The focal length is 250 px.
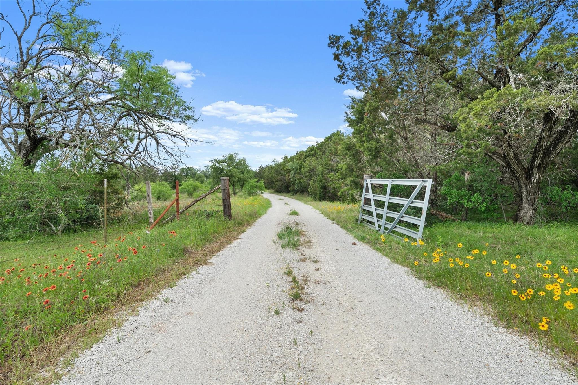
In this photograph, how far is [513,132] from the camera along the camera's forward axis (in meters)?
6.45

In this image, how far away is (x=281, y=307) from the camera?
3.39 meters

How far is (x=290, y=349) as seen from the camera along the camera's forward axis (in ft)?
8.20

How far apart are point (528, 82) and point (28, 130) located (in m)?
17.5

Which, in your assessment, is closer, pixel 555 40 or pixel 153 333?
pixel 153 333

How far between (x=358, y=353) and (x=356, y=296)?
4.34ft

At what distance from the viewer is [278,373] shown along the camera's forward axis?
2180mm

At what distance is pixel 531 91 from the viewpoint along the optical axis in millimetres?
5812

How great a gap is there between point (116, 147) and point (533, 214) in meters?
15.2

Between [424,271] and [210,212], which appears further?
[210,212]

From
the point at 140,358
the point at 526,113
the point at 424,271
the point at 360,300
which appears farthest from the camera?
the point at 526,113

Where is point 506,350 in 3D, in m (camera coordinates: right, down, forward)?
(2.14, 1.56, 2.42)

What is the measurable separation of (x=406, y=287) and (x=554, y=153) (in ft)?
23.8

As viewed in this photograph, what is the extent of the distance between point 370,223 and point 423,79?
548 centimetres

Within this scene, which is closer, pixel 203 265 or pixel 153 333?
pixel 153 333

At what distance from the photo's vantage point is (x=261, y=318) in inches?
122

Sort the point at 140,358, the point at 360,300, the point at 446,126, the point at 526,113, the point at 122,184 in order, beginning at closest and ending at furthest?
the point at 140,358, the point at 360,300, the point at 526,113, the point at 446,126, the point at 122,184

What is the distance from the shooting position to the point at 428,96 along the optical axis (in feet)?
29.3

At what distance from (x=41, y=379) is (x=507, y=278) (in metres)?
5.79

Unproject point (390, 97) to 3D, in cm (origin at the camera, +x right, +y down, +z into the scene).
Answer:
(364, -340, 884)

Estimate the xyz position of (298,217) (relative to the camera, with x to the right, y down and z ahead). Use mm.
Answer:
(493, 1351, 13242)

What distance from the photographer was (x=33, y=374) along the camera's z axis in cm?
220

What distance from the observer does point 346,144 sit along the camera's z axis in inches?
597
